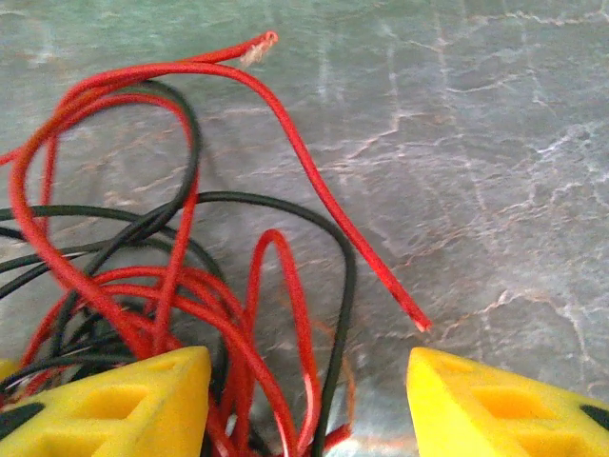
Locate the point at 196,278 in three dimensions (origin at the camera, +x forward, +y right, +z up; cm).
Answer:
(11.4, -3.4, -1.6)

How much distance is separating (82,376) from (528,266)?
14.8 centimetres

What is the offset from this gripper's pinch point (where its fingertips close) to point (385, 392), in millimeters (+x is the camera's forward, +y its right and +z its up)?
(17, 23, -15)

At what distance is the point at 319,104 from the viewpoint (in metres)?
0.117

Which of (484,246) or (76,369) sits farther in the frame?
(76,369)

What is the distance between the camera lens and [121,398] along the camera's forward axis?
7.1 centimetres

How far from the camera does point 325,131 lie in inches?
4.58

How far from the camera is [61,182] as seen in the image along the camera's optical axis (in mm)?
143

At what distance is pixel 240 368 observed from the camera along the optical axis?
0.105m

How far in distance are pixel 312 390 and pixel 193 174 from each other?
7.7cm

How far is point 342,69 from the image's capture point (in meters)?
0.115

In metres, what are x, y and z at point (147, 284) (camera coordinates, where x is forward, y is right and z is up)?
(0.130, -0.056, -0.021)

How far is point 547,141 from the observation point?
0.100 meters

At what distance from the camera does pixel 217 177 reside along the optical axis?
126mm

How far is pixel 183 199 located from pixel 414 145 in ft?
0.244

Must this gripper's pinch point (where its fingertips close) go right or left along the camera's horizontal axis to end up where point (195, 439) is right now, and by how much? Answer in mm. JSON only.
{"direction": "left", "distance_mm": 26}

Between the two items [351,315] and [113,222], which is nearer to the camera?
[351,315]

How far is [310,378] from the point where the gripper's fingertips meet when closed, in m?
0.018

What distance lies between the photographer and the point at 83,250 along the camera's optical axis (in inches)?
5.29

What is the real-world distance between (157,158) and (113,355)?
6.7 cm

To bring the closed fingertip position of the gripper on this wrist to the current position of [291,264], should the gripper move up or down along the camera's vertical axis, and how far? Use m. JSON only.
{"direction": "up", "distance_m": 0.023}

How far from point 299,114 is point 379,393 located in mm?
89

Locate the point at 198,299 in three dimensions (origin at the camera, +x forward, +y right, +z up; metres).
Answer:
(0.123, -0.036, -0.024)

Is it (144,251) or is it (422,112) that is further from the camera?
(144,251)

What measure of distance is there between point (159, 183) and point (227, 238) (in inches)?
1.31
